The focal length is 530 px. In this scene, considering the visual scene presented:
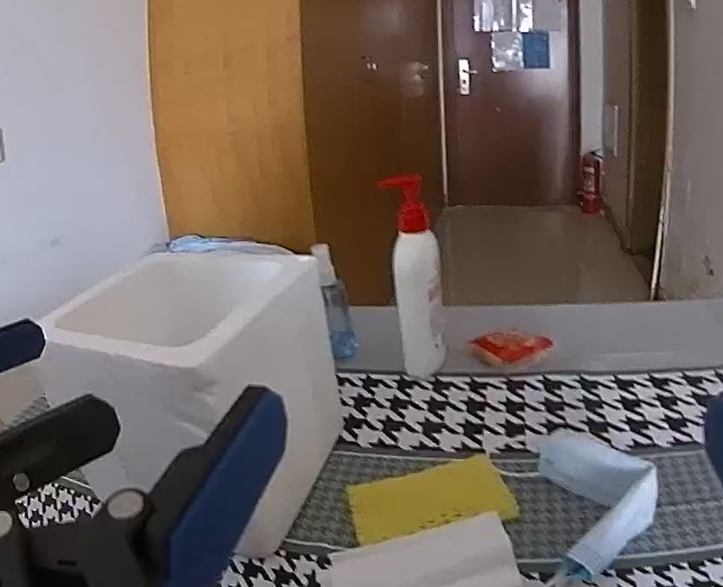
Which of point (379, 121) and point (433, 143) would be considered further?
point (433, 143)

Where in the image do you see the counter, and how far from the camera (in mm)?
(580, 337), 552 mm

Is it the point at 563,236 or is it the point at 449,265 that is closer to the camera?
the point at 449,265

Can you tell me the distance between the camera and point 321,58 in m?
1.576

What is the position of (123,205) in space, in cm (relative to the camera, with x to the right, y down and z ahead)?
(-77.8, -25.4, 156.7)

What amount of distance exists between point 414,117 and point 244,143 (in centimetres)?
157.2

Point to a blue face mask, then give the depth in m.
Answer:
(604, 487), 0.324 m

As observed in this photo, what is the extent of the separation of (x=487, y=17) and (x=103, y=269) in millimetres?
3164

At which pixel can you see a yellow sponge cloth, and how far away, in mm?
[430, 495], 360 mm

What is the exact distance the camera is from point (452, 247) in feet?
10.279

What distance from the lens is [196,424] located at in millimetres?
290

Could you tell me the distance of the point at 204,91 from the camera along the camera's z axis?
1.565 metres

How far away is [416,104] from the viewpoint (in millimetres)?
2959

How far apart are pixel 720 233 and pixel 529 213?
2.349 m

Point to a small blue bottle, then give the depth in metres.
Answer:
(339, 310), 0.570 metres

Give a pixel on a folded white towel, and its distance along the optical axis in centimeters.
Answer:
(422, 574), 29.2 centimeters

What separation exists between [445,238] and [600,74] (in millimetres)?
1690

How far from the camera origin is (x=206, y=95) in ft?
5.145

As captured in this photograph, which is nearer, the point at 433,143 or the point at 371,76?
the point at 371,76

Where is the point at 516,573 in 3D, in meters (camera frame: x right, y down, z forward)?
(0.084, 0.175, 0.284)

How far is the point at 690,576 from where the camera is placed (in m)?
0.250

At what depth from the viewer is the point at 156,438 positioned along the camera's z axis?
30.9 centimetres
